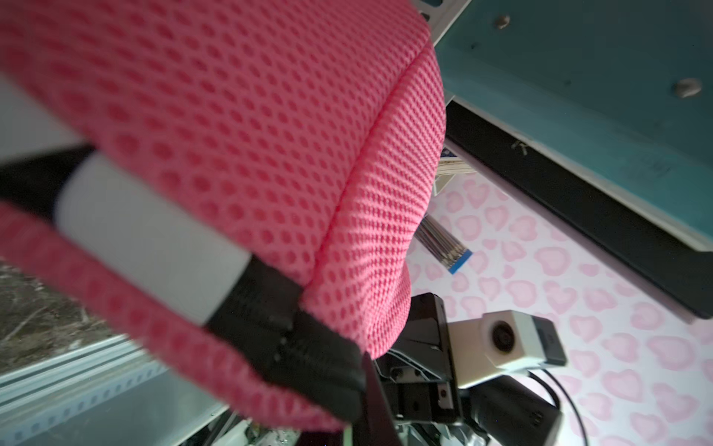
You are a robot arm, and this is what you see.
Query: From this vantage point, how far off is the spot at pixel (280, 113)?
Result: 6.3 cm
Query: From this vantage point, how far off is the spot at pixel (315, 417)?
Result: 6.0 cm
Query: From this vantage point, how far off is the spot at pixel (565, 229)?
Result: 19.5 cm
Query: From this vantage point, how far off is the spot at pixel (62, 374)?
Result: 24.0 cm
Query: From this vantage point, how far off is the spot at pixel (378, 426)?
Result: 6.0 cm
